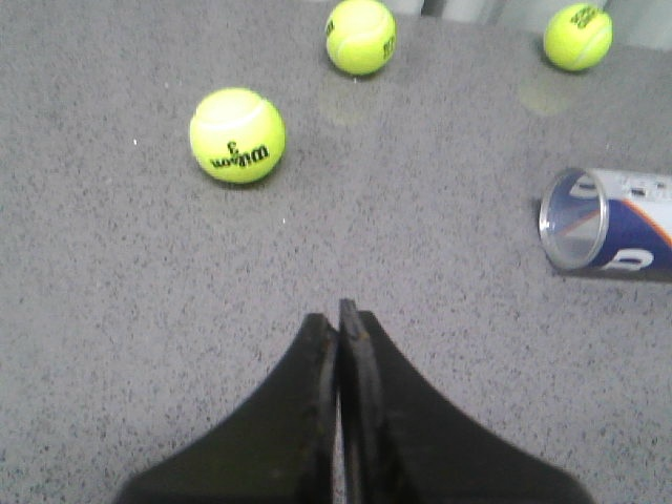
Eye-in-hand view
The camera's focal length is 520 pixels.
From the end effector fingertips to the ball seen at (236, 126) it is 25.4 centimetres.
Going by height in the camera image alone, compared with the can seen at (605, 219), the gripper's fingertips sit lower.
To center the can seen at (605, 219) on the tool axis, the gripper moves 18.0 centimetres right and 4.2 centimetres down.
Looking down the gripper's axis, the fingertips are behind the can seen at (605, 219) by 22.4 centimetres.
